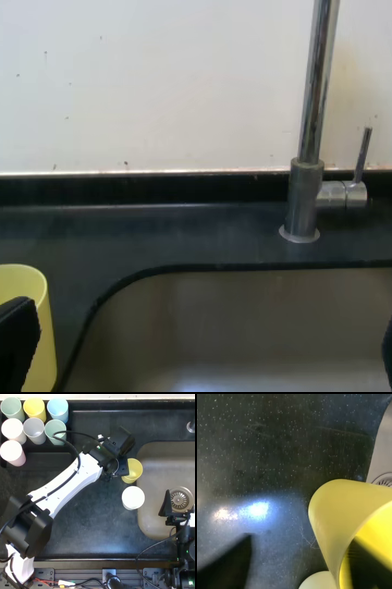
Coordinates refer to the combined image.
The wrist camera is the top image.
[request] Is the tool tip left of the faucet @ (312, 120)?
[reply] Yes.
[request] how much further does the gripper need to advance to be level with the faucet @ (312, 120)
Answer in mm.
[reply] Roughly 307 mm.
